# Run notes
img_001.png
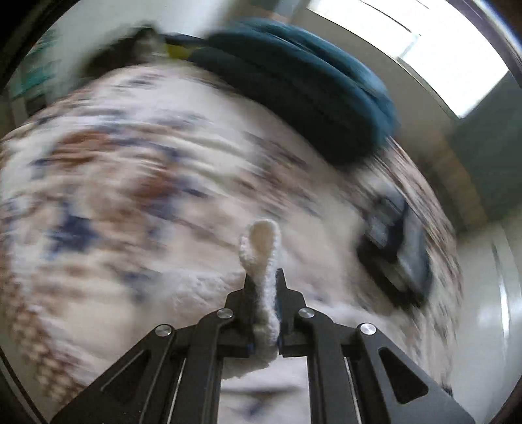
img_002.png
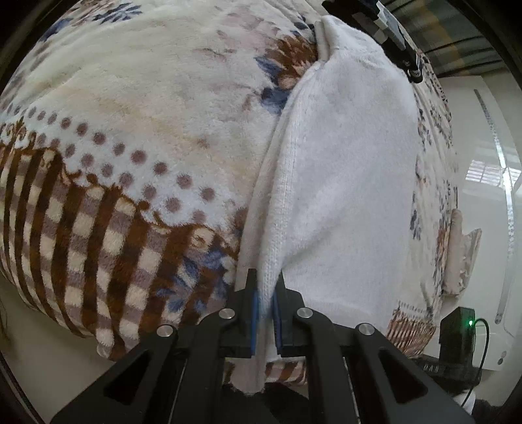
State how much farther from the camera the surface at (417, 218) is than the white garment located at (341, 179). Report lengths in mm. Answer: 130 millimetres.
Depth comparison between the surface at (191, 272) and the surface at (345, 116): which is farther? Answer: The surface at (345, 116).
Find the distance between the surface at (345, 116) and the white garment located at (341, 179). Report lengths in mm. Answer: 81 millimetres.
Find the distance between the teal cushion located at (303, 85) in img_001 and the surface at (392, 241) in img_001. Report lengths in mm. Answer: 449 millimetres.
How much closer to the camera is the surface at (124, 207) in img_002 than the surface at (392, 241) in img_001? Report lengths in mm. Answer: 271 millimetres.
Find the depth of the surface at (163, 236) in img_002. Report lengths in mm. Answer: 140 millimetres.
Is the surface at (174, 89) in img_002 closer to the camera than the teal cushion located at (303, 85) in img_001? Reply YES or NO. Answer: YES.
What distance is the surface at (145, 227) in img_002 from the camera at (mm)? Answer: 133 millimetres.
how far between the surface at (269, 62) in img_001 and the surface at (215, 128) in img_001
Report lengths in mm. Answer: 274 millimetres.
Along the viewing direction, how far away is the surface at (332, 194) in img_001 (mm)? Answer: 512 millimetres.
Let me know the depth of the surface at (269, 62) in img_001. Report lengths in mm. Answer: 457 millimetres.
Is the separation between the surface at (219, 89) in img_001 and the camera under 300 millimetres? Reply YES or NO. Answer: NO.
